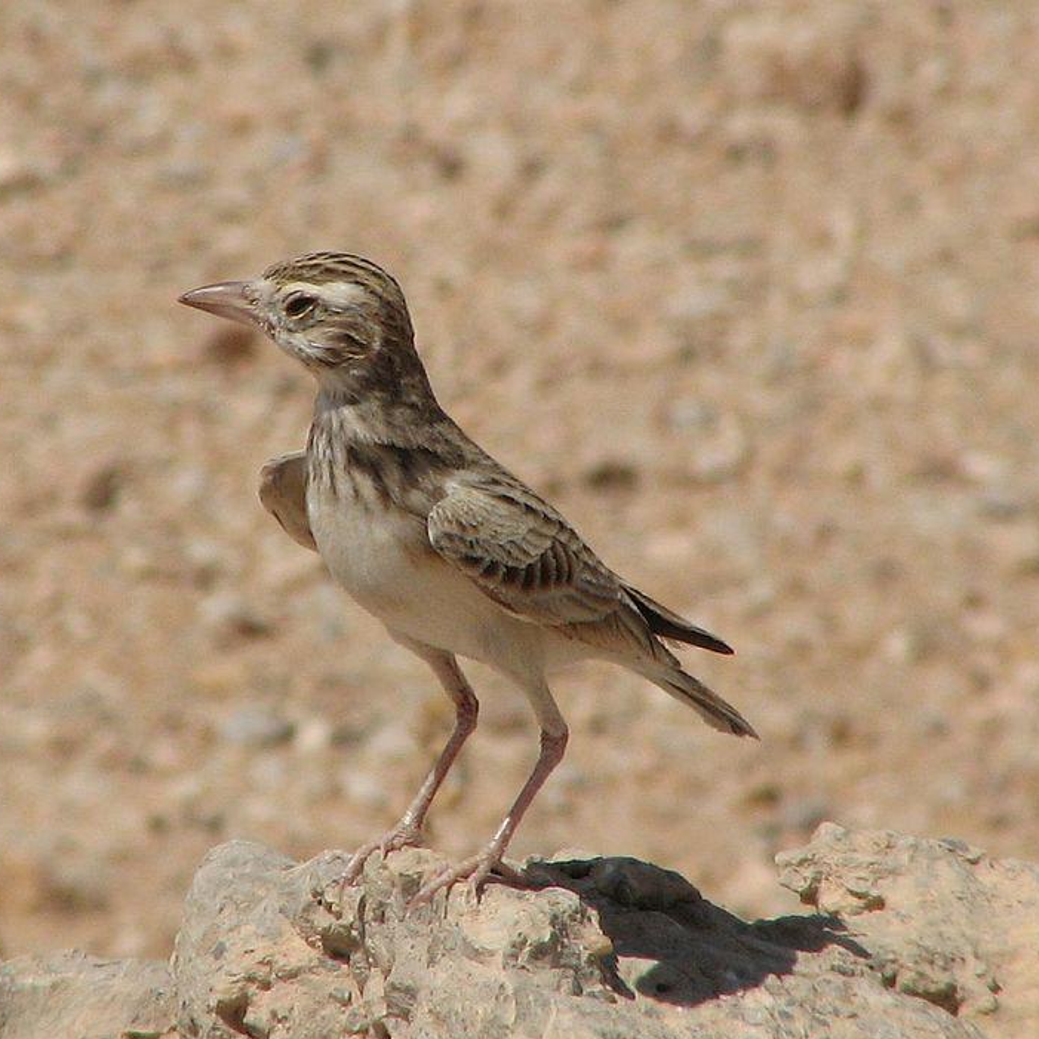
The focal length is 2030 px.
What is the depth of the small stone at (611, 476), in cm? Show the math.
Endpoints: (584, 475), (639, 475)
True size ≈ 31.9 cm
Size in pixels = 639 - 584 = 55 px
Depth = focal length × true size / size in pixels = 2030 × 31.9 / 55 = 1177.4 cm
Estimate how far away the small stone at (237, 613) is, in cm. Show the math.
Endpoints: (205, 599), (262, 640)
True size ≈ 36.5 cm
Size in pixels = √((262 - 205)² + (640 - 599)²) = 70 px
Depth = focal length × true size / size in pixels = 2030 × 36.5 / 70 = 1058.5 cm
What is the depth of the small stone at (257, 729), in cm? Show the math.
Endpoints: (220, 727), (295, 727)
True size ≈ 37.2 cm
Size in pixels = 295 - 220 = 75 px
Depth = focal length × true size / size in pixels = 2030 × 37.2 / 75 = 1006.9 cm
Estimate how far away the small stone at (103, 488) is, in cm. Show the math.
Endpoints: (115, 462), (94, 514)
True size ≈ 31.8 cm
Size in pixels = √((115 - 94)² + (514 - 462)²) = 56 px
Depth = focal length × true size / size in pixels = 2030 × 31.8 / 56 = 1152.8 cm
